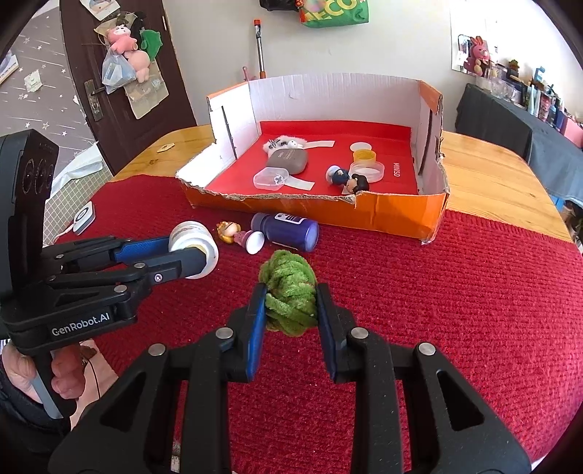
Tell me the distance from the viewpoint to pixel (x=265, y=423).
0.102 metres

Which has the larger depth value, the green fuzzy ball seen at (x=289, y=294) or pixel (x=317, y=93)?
pixel (x=317, y=93)

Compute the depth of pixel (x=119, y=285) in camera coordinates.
0.085 metres

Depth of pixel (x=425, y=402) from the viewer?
0.043 metres

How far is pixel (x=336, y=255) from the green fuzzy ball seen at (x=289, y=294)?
0.089 metres

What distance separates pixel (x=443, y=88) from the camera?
0.806 metres

